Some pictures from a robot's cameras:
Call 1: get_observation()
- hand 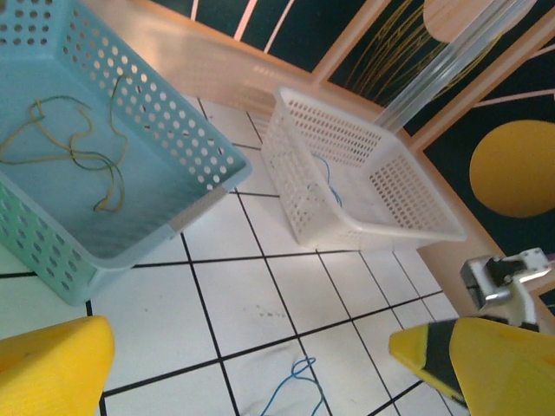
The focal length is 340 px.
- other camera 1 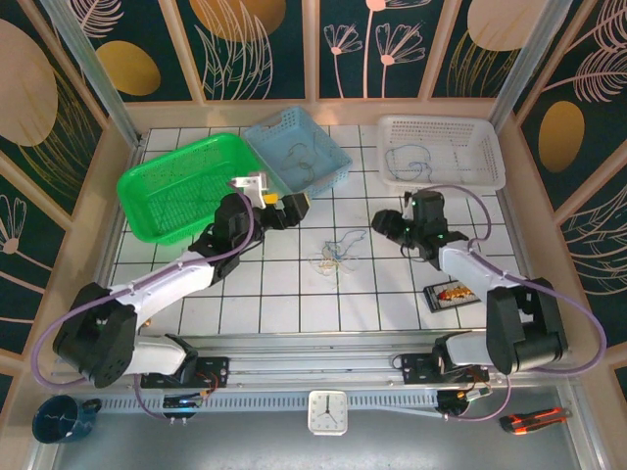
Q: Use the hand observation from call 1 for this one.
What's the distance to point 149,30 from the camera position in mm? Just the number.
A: 442
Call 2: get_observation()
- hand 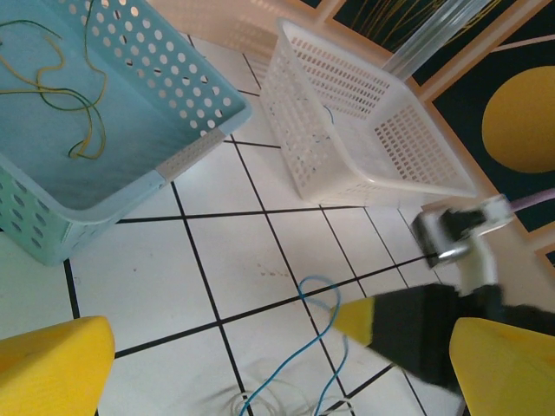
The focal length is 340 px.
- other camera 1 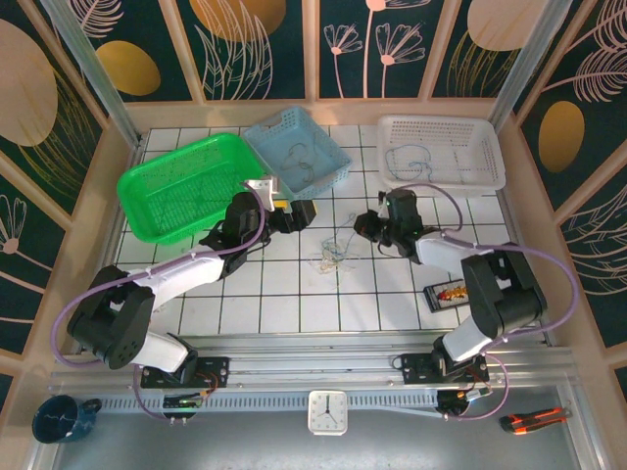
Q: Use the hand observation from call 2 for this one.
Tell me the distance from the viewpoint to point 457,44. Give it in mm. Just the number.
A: 660
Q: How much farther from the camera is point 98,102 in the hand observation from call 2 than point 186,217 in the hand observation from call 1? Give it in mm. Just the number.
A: 49
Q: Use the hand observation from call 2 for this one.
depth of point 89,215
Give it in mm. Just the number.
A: 176
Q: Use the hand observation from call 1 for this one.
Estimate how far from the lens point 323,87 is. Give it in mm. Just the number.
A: 647
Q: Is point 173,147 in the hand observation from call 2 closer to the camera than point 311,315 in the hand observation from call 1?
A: Yes.
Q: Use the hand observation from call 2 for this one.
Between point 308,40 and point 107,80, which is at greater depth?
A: point 308,40
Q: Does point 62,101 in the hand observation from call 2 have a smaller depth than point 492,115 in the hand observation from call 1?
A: Yes.
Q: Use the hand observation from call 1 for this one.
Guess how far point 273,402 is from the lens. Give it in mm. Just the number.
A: 311
